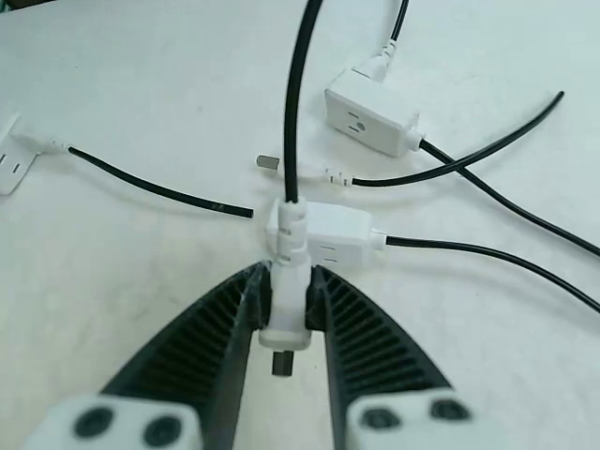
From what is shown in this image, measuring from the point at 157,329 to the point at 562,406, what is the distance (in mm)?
189

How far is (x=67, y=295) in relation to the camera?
0.238 metres

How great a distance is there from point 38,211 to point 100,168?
0.048 m

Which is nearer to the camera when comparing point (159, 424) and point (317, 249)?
point (159, 424)

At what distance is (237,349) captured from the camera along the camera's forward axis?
4.02 inches

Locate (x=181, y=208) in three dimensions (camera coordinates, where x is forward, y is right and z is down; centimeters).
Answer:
(24.5, -7.4, -1.0)

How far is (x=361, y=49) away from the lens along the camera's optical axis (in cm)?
26.3

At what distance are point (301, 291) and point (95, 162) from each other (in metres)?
0.191

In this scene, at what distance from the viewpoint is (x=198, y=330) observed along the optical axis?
10.0cm

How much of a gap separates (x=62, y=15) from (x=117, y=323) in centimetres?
26.3

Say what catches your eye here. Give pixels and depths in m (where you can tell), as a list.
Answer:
- dark stub [281, 363]
- outlet socket [331, 234]: 0.192 m
- two-prong plug [283, 314]: 0.134 m

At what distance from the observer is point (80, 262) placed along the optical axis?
0.244 metres

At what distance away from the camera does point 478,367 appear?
0.184 meters

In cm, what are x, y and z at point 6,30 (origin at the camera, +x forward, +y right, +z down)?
(34.5, -25.0, -16.1)

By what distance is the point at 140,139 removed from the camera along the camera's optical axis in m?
0.270

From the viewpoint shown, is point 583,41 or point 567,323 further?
point 583,41

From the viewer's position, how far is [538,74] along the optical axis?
232 mm

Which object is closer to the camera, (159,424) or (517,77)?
(159,424)
